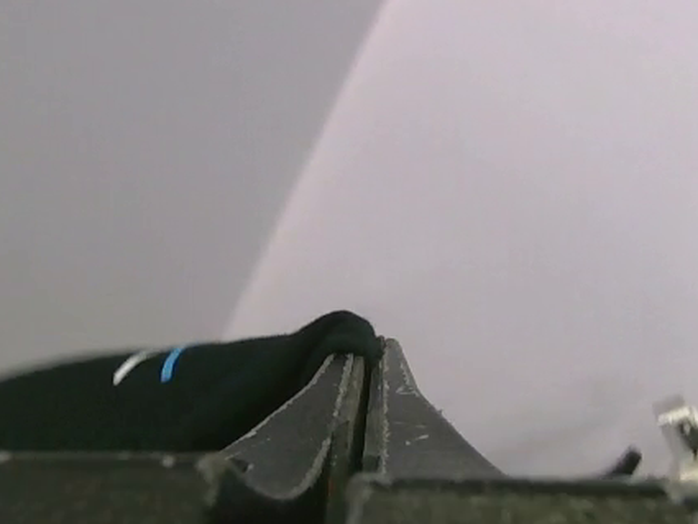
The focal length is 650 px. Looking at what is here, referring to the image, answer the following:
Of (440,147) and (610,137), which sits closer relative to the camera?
(610,137)

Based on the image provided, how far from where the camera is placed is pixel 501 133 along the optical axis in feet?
2.23

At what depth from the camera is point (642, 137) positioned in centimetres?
60.6

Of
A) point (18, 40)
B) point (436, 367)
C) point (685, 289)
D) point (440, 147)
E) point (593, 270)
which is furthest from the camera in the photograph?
point (436, 367)

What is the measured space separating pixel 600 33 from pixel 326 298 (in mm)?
455

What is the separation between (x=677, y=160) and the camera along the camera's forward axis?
1.943 feet

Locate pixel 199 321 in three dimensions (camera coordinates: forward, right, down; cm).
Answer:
(87.0, -19.7, 7.9)

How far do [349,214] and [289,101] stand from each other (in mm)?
159

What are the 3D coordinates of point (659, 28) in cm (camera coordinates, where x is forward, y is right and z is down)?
(58.5, 29.3, -22.0)

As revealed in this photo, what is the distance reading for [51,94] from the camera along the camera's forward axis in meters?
0.52

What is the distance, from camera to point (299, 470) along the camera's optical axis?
74mm

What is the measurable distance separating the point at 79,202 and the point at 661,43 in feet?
1.83

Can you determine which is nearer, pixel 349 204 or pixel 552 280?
pixel 552 280

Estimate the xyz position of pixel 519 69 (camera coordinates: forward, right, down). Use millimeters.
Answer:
(660, 178, -200)

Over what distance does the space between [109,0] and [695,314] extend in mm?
589

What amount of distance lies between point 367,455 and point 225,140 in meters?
0.64

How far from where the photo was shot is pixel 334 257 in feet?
2.74

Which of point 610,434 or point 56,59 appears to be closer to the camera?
point 56,59

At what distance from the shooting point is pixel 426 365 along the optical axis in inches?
30.86

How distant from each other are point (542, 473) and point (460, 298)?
224 millimetres

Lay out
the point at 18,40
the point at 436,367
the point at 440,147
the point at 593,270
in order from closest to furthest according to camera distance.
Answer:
the point at 18,40 → the point at 593,270 → the point at 440,147 → the point at 436,367

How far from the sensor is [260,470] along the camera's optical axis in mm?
74

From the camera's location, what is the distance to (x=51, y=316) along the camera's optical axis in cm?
65.7
